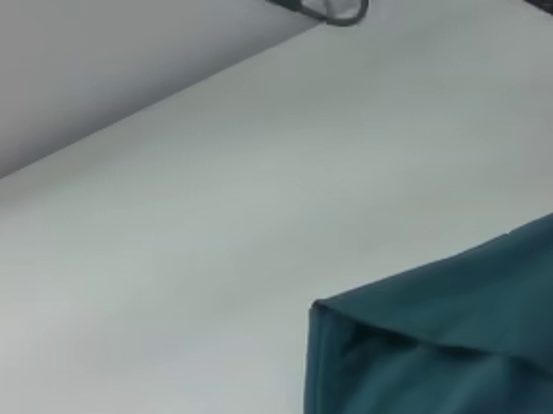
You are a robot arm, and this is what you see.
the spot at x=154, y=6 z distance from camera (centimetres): 79
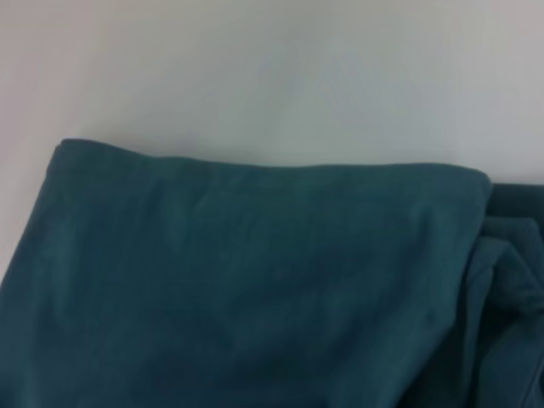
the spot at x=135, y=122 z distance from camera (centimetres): 33
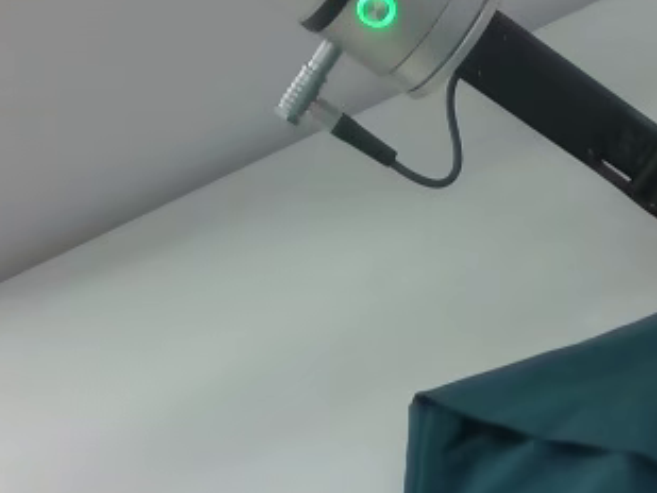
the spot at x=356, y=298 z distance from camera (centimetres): 61
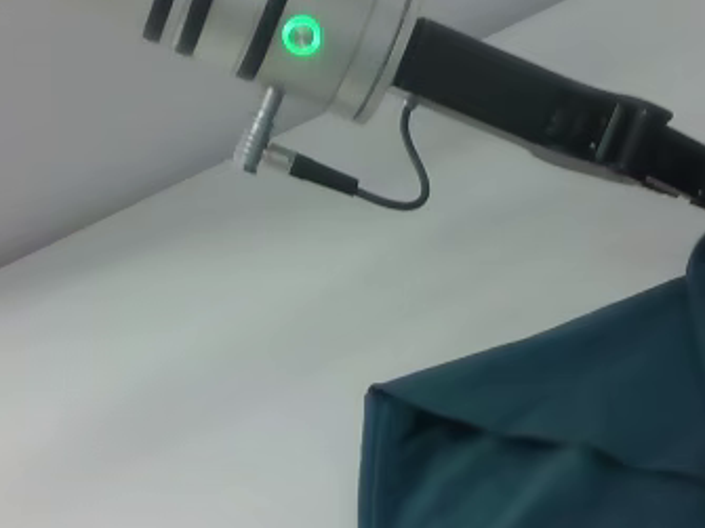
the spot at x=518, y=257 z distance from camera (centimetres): 57
